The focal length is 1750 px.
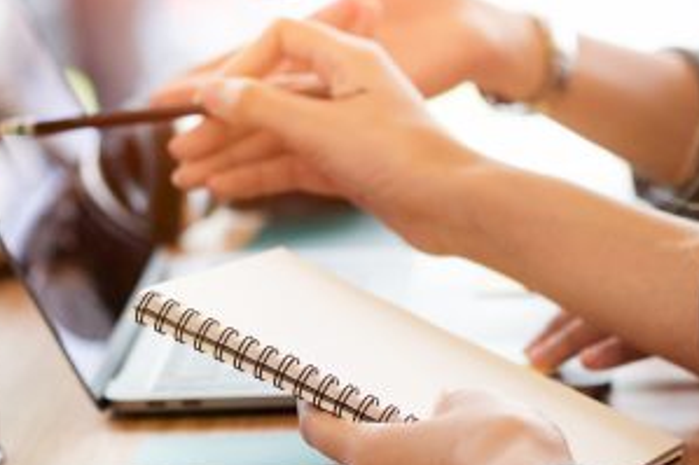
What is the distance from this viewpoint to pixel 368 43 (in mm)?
1149

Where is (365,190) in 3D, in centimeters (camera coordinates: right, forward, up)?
(1, 114, 3)

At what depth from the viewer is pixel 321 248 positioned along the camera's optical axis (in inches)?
58.8

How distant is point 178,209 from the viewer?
5.06 ft

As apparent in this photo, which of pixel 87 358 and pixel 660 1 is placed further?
pixel 660 1

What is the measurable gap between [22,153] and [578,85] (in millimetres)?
478

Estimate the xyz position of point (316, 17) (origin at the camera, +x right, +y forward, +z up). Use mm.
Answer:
(-25, 1321, 162)

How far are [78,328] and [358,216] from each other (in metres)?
0.52

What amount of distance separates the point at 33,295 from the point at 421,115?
27cm

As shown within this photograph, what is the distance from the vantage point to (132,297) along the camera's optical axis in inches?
51.3

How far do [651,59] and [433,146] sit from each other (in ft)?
1.28

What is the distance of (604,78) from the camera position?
4.67 ft

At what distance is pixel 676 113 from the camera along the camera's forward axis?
143 centimetres

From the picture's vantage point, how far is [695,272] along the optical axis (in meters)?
1.08

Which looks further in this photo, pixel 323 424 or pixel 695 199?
pixel 695 199

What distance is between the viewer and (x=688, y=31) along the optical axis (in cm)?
256

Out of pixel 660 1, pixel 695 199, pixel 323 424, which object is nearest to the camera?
pixel 323 424

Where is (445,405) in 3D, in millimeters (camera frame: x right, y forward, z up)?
(46, 830, -83)

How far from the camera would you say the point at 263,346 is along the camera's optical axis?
893 millimetres

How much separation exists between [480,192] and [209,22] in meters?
1.64

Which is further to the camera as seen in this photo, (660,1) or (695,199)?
(660,1)

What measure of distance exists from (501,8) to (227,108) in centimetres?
35

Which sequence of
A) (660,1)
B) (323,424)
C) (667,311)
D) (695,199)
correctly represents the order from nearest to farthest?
(323,424) < (667,311) < (695,199) < (660,1)
